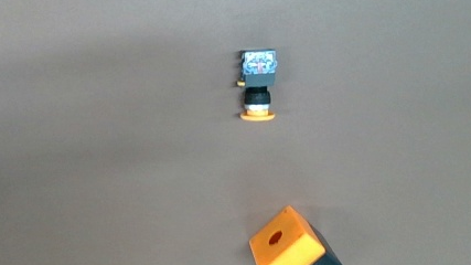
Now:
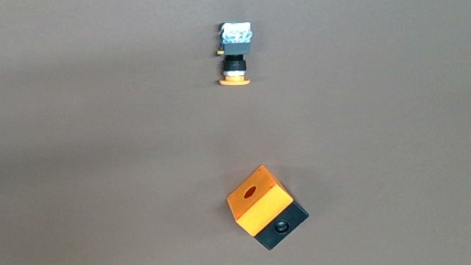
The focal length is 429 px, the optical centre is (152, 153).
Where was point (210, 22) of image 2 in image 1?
[229, 49]
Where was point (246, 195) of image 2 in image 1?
[271, 242]
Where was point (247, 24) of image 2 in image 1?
[271, 53]
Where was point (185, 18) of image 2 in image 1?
[201, 45]
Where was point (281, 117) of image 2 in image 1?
[311, 153]
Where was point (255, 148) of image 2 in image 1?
[280, 187]
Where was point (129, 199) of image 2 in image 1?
[141, 241]
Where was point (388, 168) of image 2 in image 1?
[434, 208]
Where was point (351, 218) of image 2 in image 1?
[390, 263]
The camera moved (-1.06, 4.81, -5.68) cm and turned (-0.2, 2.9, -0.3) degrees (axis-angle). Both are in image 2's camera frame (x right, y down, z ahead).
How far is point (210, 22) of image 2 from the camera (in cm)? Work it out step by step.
Same point in image 1: (229, 49)
Lens distortion: small
With the camera's turn undone = (229, 49) rotated by (0.2, -2.9, 0.3) degrees = (207, 49)
Shift in y = 49 - 22 = 27 px
Pixels from centre = 49 - 153 = -104 px
Depth = (focal length · move down - pixels from centre · move ahead) / shift = (429 · 4.81 - (-104) · (-5.68)) / 27 = (2063.49 - 590.72) / 27 = 1472.77 / 27 = 54.5 cm
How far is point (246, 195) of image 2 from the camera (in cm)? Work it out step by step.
Same point in image 1: (271, 242)
Lens distortion: small
With the camera's turn undone = (271, 242) rotated by (0.2, -2.9, 0.3) degrees = (247, 240)
Shift in y = 240 - 195 = 45 px
Pixels from centre = 240 - 153 = 87 px
Depth = (focal length · move down - pixels from centre · move ahead) / shift = (429 · 4.81 - 87 · (-5.68)) / 45 = (2063.49 - (-494.16)) / 45 = 2557.65 / 45 = 56.8 cm
